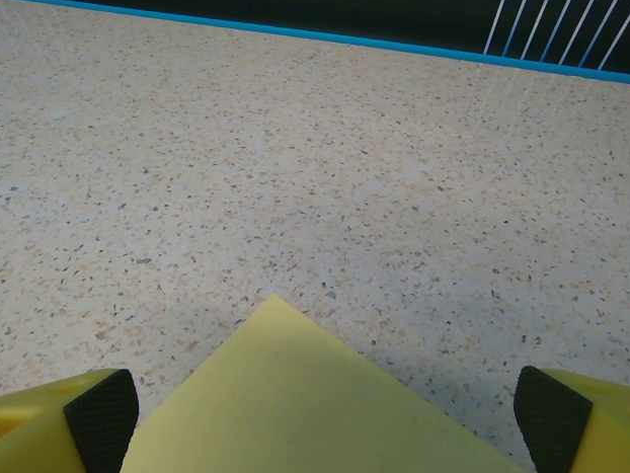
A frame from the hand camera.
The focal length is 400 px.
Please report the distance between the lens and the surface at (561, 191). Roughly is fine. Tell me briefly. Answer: Maybe 26 centimetres.
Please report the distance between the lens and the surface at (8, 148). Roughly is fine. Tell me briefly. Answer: Maybe 27 centimetres.
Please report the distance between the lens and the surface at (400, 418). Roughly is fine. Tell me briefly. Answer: Maybe 16 centimetres.
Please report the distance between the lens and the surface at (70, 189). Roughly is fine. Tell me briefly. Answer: Maybe 25 centimetres.
